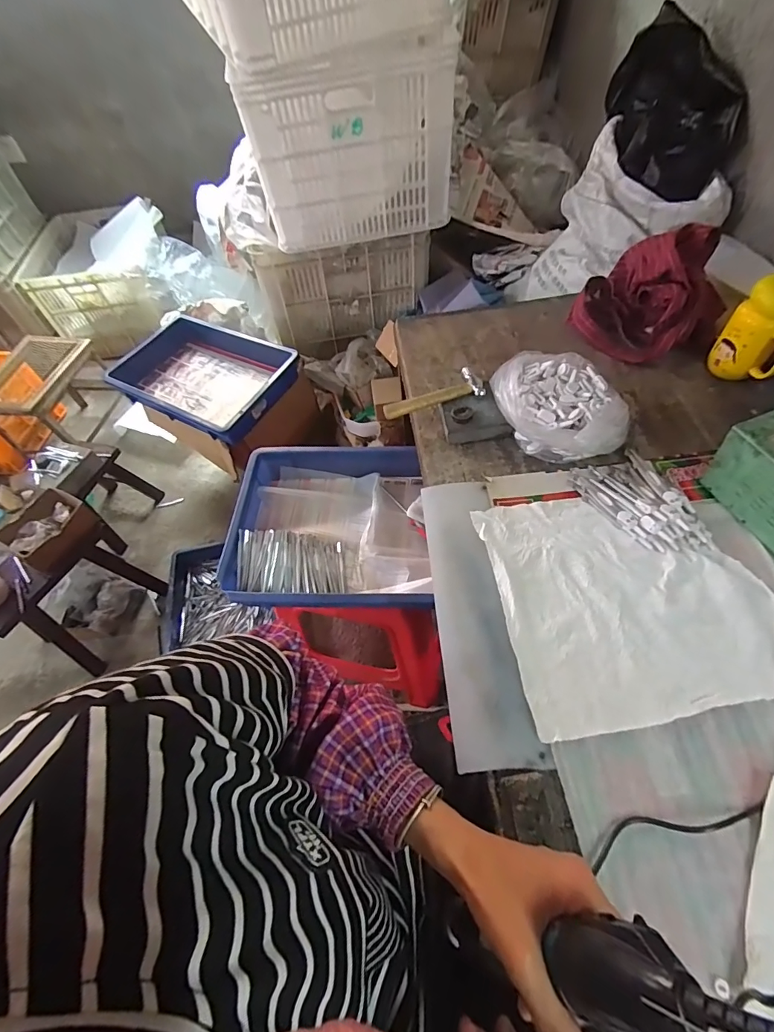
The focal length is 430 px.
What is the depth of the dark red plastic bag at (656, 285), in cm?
70.2
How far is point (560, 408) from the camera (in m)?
0.603
